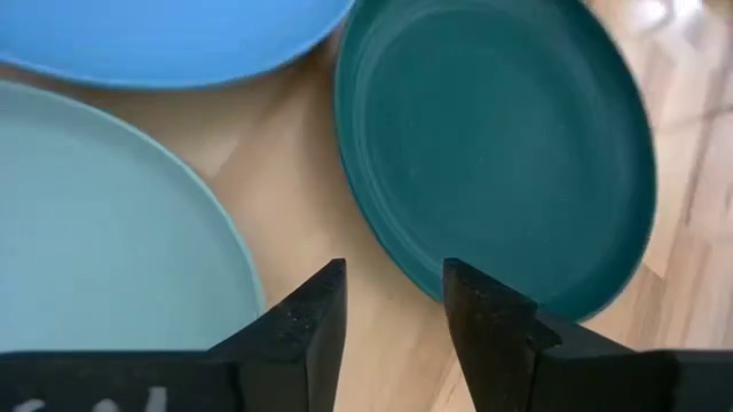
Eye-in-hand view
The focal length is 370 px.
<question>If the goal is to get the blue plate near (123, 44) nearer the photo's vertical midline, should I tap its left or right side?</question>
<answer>left</answer>
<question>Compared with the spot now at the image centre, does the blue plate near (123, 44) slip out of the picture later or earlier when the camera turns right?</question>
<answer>earlier</answer>
